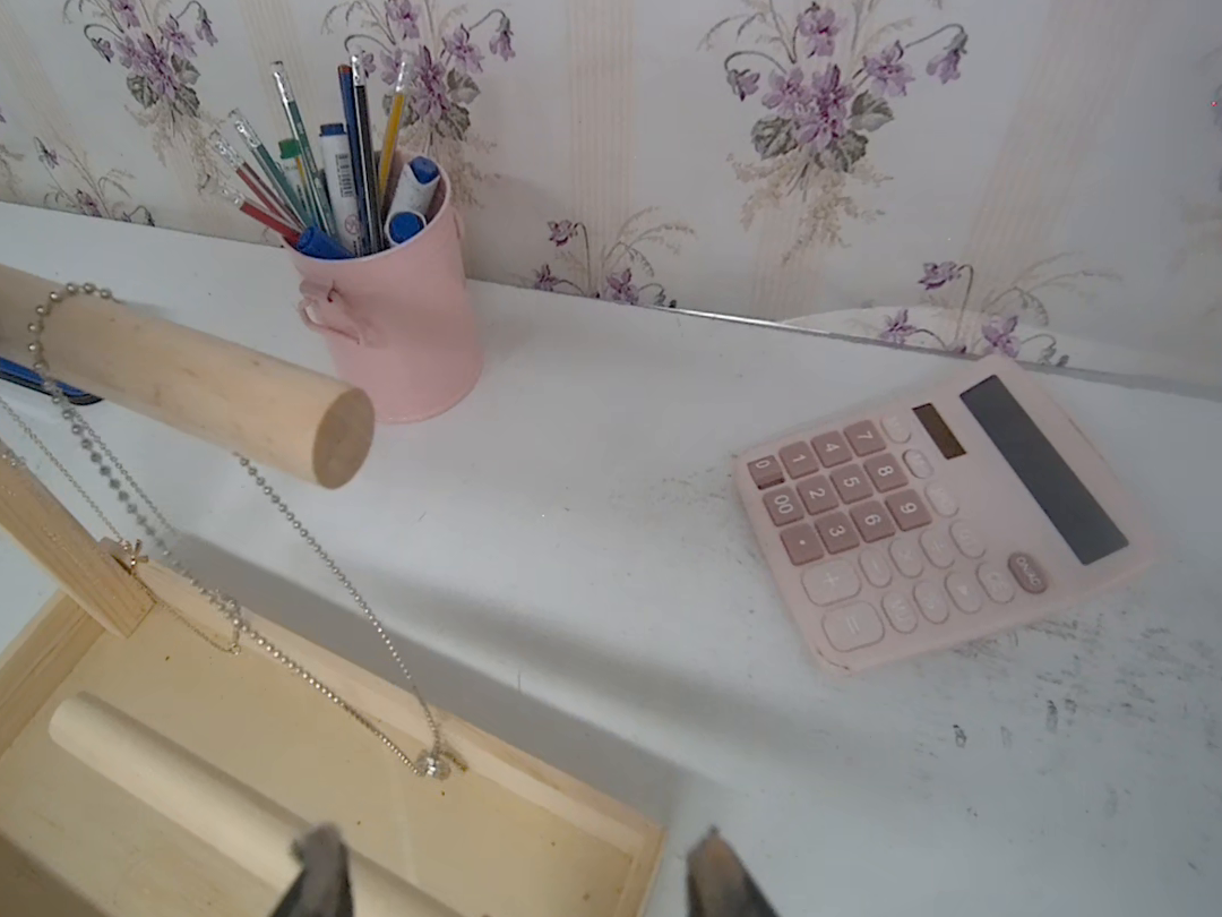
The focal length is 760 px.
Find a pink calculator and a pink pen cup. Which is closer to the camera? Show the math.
Pink calculator: pixel (940, 514), depth ≈ 35.4 cm
Pink pen cup: pixel (389, 311), depth ≈ 39.7 cm
Comparison: 35.4 < 39.7
Closer: pink calculator
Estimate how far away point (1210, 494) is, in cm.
37.0
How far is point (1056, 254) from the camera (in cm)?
41.6
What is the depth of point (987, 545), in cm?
33.9
